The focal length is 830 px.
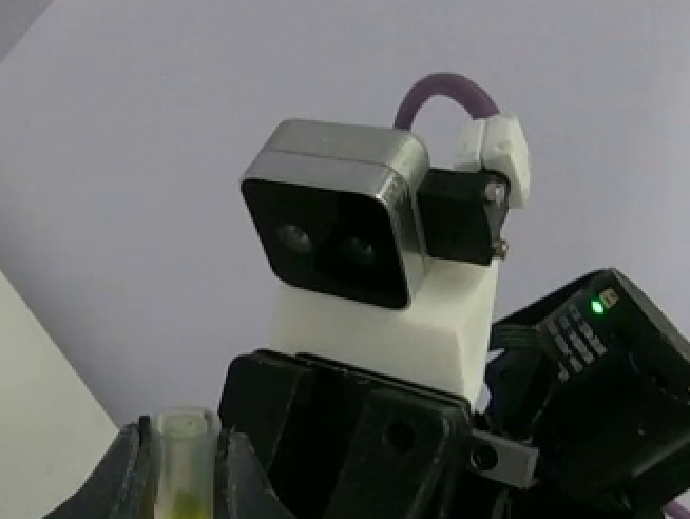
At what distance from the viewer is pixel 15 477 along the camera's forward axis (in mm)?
619

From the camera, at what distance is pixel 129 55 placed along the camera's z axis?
78.5 centimetres

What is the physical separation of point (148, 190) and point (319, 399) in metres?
0.625

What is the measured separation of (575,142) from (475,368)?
20.93 inches

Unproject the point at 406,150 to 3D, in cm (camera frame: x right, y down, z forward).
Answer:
(1.3, -2.5, 19.9)

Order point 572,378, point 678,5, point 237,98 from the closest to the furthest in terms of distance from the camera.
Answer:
point 572,378
point 678,5
point 237,98

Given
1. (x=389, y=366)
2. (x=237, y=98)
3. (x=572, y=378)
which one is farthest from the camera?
(x=237, y=98)

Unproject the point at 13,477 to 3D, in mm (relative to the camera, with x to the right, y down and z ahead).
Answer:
(-263, 173, 616)

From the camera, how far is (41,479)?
64.0 centimetres

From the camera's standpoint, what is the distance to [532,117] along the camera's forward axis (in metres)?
0.717

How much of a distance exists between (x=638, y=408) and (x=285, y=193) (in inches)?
4.95

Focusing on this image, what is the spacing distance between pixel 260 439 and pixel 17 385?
57.4 centimetres

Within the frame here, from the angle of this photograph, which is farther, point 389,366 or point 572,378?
point 572,378

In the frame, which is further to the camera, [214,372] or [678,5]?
[214,372]

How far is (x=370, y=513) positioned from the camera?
0.585 ft

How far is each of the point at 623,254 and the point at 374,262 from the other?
0.555 metres

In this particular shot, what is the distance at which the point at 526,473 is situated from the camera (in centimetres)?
19.1

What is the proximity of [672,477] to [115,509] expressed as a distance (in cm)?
21.5

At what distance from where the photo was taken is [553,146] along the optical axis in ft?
2.348

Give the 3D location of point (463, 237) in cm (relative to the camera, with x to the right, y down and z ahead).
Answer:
(2.7, -0.5, 20.4)

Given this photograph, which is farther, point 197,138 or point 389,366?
point 197,138

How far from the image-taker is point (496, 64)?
0.719 m

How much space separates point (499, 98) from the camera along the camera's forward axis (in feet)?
2.366
